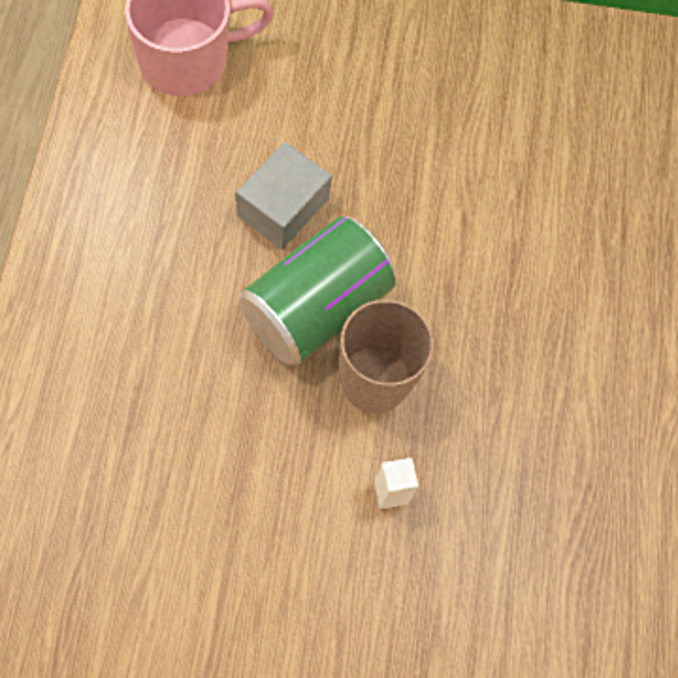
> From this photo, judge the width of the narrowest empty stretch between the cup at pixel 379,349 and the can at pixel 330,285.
About 0.01 m
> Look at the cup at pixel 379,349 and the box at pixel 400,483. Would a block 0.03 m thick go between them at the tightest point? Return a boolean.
True
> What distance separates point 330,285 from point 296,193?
About 0.10 m
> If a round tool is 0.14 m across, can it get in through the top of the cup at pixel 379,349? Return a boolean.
False
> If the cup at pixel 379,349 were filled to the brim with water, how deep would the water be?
About 0.08 m
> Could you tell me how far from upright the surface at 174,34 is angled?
About 90°
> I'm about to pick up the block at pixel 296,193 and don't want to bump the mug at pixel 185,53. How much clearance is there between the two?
About 0.10 m
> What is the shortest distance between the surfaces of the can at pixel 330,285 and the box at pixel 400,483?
About 0.11 m
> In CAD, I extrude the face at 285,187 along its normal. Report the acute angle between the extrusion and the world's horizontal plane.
About 90°
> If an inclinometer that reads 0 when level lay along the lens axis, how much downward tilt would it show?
About 68°
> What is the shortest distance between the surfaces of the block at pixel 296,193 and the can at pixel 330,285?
About 0.02 m
